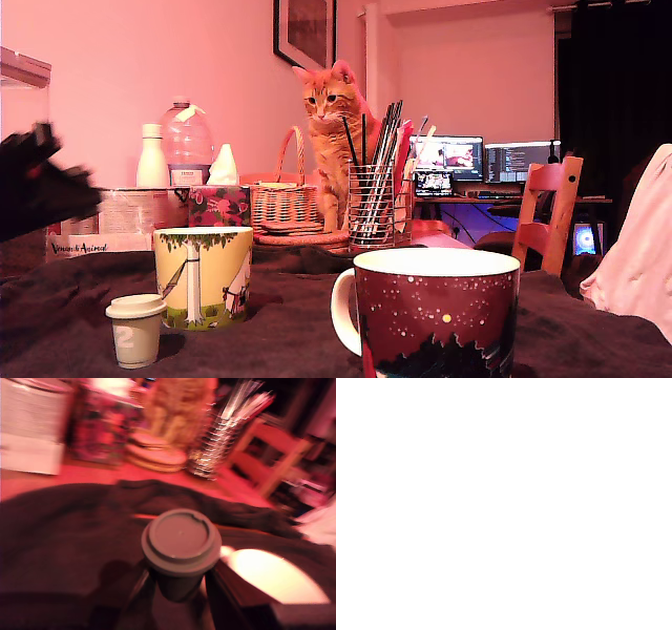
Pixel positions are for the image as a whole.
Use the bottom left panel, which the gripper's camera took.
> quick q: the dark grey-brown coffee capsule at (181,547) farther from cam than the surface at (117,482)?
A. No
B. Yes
A. No
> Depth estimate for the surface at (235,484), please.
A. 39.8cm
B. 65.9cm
B. 65.9cm
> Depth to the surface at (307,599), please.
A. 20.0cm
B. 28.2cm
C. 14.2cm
A. 20.0cm
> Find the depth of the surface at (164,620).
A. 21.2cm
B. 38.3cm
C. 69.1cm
A. 21.2cm
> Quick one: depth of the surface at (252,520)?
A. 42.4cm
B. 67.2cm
A. 42.4cm
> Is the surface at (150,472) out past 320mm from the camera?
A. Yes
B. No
A. Yes
